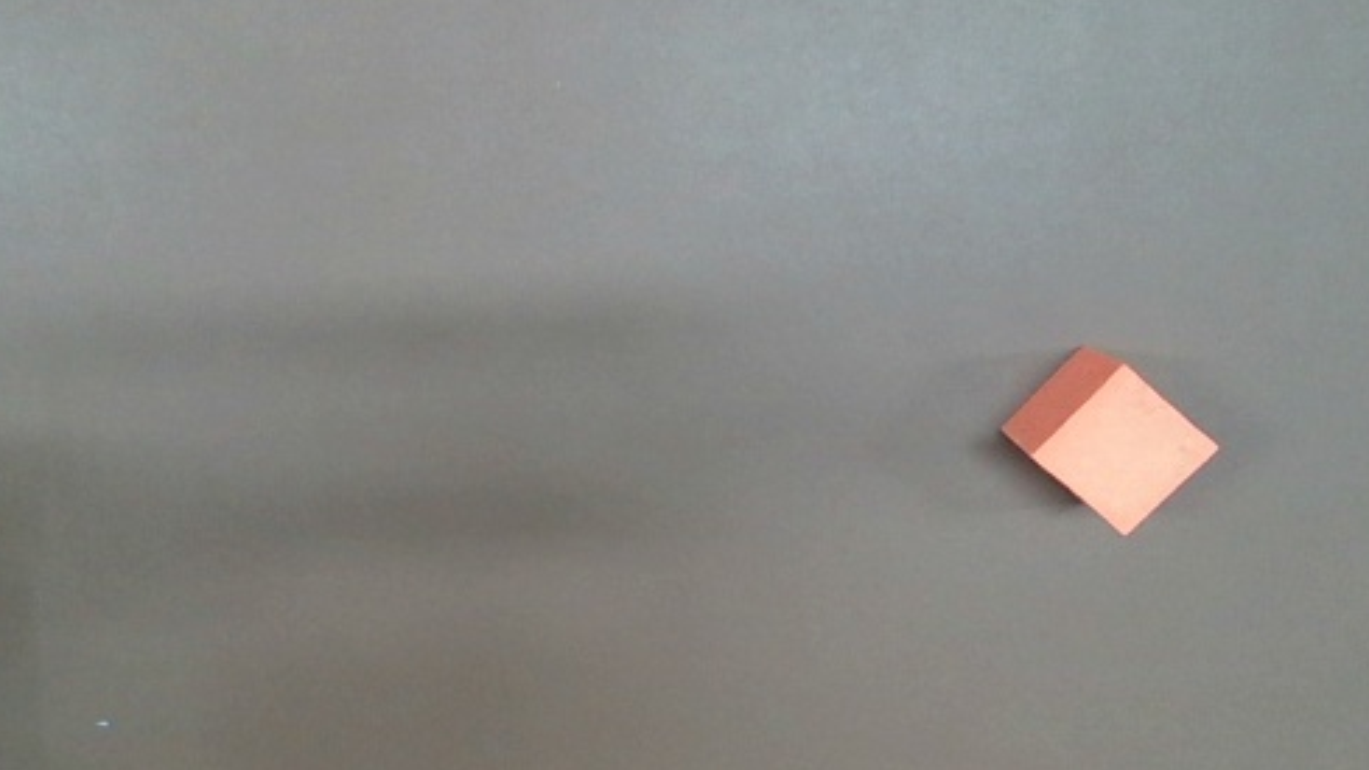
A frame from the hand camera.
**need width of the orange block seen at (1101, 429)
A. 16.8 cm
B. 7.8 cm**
B

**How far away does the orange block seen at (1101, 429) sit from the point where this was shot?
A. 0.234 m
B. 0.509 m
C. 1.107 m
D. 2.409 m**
B

